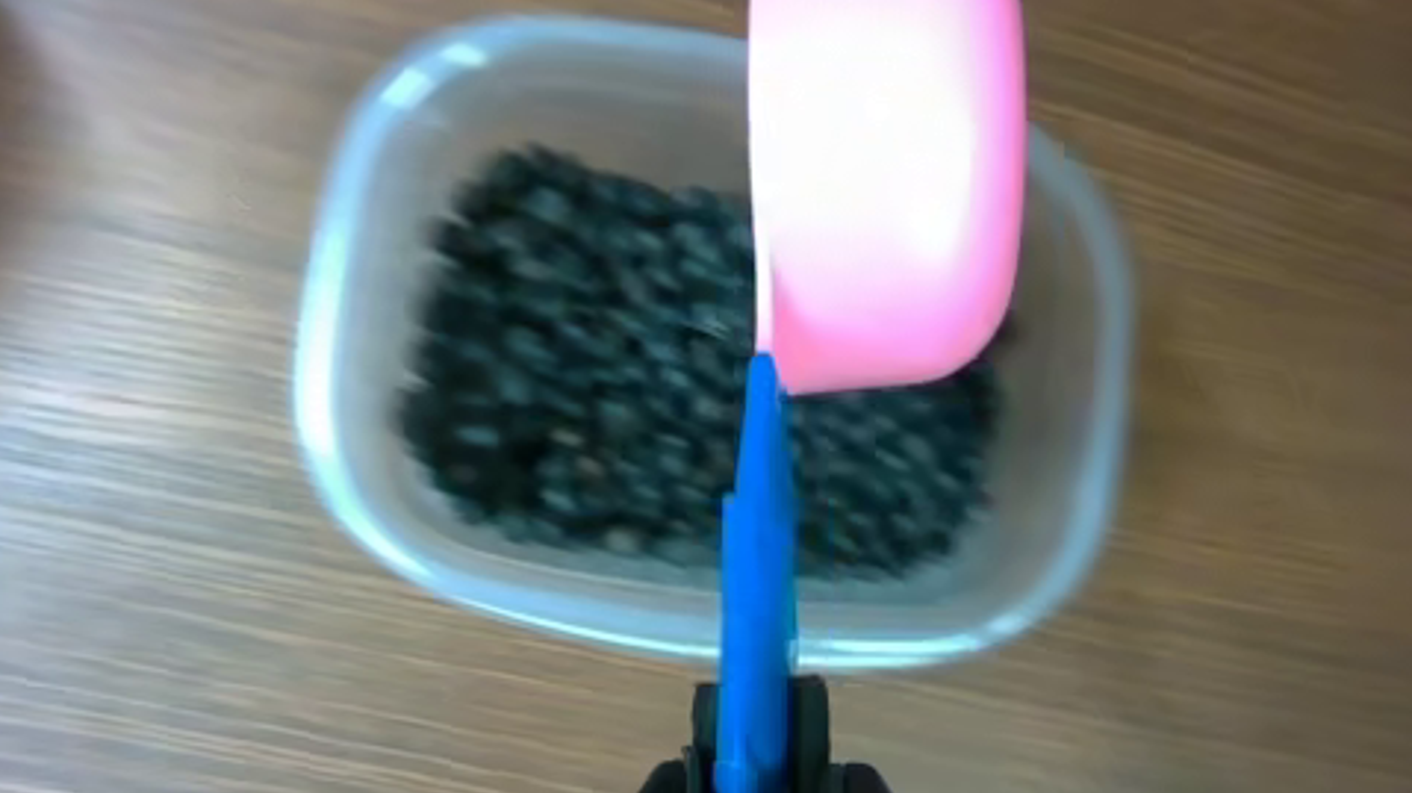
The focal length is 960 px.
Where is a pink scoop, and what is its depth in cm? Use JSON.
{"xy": [882, 7], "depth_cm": 11.6}
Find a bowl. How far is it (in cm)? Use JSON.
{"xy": [614, 92], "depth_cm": 19.7}
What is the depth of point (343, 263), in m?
0.177
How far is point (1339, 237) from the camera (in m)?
0.293
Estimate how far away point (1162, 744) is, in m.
0.273
